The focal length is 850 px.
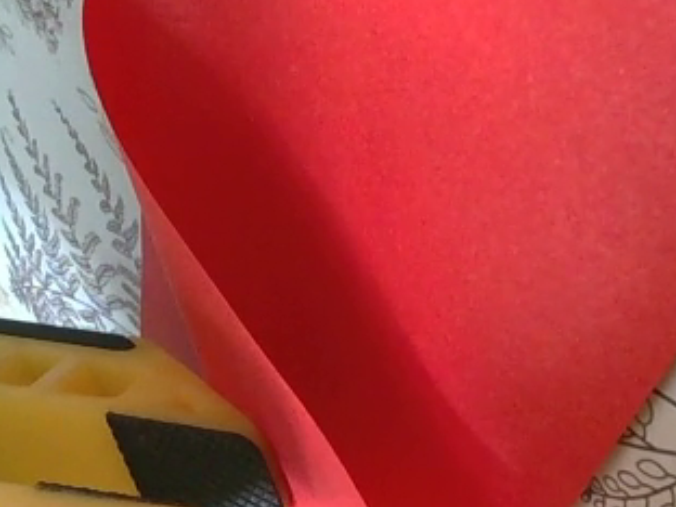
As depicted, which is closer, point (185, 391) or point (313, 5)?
point (313, 5)

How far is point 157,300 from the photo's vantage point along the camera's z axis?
163 mm

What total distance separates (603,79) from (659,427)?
32 millimetres

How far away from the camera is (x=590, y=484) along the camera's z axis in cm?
8.6

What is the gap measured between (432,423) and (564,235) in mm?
32

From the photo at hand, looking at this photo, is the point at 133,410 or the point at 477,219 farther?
the point at 133,410

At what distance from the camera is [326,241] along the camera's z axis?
0.107 metres

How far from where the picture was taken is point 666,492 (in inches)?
3.06

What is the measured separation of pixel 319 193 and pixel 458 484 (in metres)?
0.039

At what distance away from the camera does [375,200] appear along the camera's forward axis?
97mm

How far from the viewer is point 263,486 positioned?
0.378 feet

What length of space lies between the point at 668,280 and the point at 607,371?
12mm

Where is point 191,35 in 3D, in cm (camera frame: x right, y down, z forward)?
(-1.9, -2.9, 11.6)

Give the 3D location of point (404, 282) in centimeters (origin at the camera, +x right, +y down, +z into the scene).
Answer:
(0.8, 0.3, 9.6)

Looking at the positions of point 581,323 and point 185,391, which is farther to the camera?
point 185,391

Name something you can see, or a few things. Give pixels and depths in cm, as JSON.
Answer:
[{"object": "sheet", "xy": [568, 137], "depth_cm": 7.3}]

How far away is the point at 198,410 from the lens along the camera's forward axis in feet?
0.389

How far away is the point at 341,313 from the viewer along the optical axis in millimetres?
108
